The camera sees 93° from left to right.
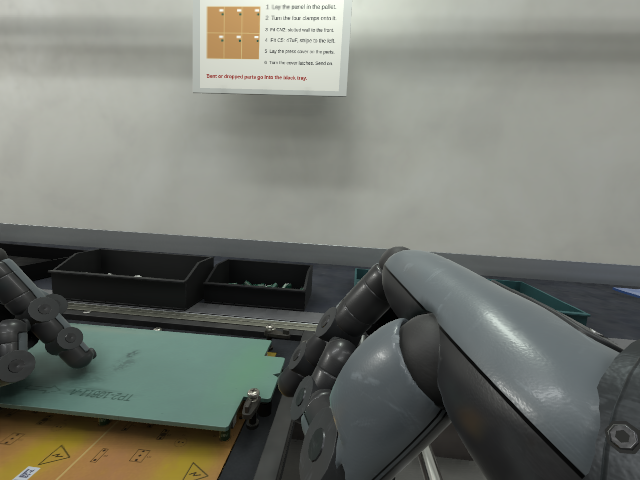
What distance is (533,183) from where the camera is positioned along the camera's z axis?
703 millimetres

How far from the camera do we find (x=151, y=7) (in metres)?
0.732

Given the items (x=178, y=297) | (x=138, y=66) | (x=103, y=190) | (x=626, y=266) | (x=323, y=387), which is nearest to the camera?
(x=323, y=387)

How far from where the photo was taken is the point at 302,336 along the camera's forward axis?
12.12 inches

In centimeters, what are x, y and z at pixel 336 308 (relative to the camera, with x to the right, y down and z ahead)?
(0.8, 3.4, 15.2)

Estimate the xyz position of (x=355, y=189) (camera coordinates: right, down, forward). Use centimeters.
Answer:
(8.7, -12.4, 74.1)

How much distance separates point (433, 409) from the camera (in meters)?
0.076

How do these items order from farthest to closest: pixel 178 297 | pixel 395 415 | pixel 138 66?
pixel 138 66
pixel 178 297
pixel 395 415

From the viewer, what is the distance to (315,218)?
75.9 centimetres

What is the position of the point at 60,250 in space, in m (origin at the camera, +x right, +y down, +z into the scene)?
(-0.476, 0.019, 0.555)

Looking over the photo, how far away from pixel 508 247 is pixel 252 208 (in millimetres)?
633

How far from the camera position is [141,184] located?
0.790 m

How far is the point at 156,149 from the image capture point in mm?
775

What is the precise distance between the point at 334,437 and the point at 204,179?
0.776 meters

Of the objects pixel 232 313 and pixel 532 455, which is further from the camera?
pixel 232 313

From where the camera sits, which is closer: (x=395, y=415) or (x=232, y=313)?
(x=395, y=415)

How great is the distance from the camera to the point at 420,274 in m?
0.101

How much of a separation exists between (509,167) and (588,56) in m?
0.277

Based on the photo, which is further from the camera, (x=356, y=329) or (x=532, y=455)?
(x=356, y=329)

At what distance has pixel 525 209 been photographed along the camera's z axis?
0.711 m

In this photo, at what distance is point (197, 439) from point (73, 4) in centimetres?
104.9

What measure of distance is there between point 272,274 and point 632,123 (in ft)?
2.788

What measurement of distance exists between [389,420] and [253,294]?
1.049ft
